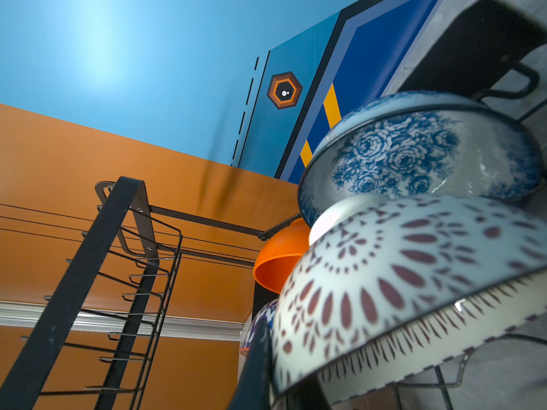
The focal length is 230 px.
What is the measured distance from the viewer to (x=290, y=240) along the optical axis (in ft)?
0.667

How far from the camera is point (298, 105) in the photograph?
1.050ft

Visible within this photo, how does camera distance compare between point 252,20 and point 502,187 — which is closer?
point 502,187

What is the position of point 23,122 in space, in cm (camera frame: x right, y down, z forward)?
(-35.0, -10.9, 32.8)

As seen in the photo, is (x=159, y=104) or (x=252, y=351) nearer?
(x=252, y=351)

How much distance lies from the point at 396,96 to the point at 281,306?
10.1 centimetres

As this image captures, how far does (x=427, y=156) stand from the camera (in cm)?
15.6

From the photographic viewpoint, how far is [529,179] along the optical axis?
0.348 feet

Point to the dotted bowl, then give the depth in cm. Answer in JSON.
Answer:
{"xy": [401, 277], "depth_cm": 5.0}

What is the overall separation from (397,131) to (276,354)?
0.145 m

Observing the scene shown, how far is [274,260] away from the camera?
251 millimetres

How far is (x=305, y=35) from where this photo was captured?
0.875ft

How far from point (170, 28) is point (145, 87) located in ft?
0.260

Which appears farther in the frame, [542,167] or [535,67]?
[535,67]

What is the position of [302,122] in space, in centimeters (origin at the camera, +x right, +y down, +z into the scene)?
(4.3, -11.5, 33.7)

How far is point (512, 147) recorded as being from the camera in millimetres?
103

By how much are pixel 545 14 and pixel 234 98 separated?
28.5 cm

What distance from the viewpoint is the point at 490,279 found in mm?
43
